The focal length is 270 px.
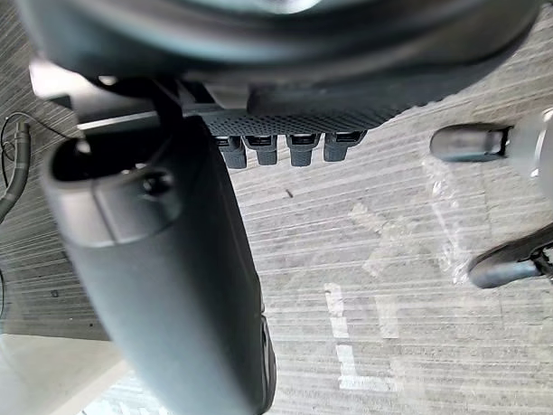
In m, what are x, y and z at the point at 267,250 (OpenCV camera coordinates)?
(-0.023, 0.115, 0.715)

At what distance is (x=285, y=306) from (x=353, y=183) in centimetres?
37.1

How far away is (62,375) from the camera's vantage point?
0.89m

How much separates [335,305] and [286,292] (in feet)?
0.43

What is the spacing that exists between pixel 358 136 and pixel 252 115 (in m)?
0.05

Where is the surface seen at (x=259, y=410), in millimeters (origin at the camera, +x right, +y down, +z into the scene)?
(-5, 61, 81)

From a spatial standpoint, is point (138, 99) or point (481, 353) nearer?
point (138, 99)

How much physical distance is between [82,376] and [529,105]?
1.34 meters

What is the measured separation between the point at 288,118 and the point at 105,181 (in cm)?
4.8

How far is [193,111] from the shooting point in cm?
6.8

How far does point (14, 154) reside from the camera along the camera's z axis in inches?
41.59

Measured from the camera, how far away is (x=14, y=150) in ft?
3.46

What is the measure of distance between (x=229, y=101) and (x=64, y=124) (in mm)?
1125

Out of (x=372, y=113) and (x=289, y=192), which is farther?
(x=289, y=192)

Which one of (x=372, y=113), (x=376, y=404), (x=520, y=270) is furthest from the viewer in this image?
(x=376, y=404)

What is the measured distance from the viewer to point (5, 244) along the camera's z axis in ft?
3.95

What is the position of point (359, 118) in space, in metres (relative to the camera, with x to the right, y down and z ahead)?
(0.022, -0.023, 0.073)

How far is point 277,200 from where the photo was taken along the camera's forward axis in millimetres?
675

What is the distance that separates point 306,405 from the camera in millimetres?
760

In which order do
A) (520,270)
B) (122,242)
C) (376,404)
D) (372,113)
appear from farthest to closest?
1. (376,404)
2. (520,270)
3. (372,113)
4. (122,242)

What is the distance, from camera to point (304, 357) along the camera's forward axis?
0.74m

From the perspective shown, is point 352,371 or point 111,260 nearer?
point 111,260

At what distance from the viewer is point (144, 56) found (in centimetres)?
4.5
